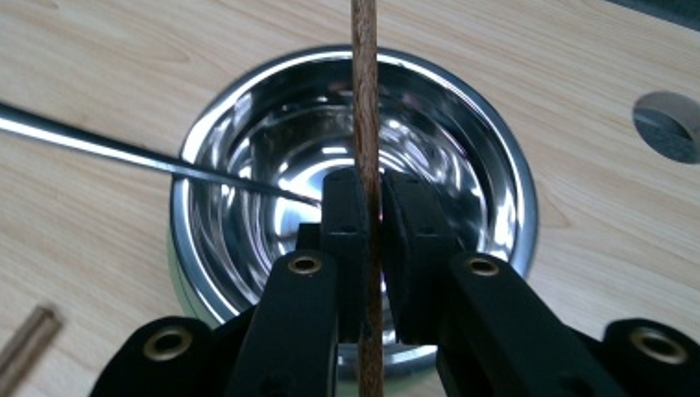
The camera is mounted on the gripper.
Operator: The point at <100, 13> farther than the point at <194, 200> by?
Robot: roughly 9.8 cm
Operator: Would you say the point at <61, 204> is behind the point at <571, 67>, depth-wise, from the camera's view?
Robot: no
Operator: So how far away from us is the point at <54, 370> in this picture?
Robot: roughly 16.7 cm
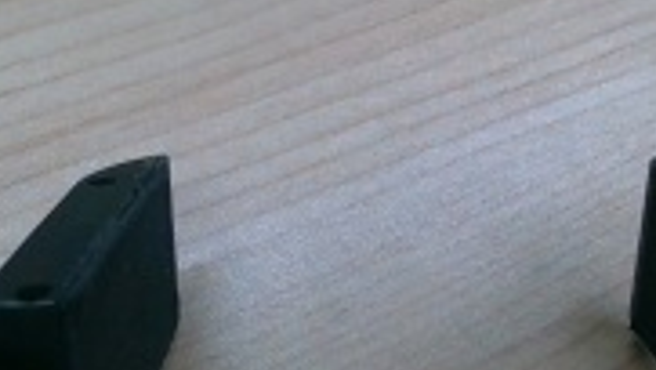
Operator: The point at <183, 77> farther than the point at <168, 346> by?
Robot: roughly 2.3 cm
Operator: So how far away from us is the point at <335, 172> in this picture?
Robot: roughly 12.0 cm
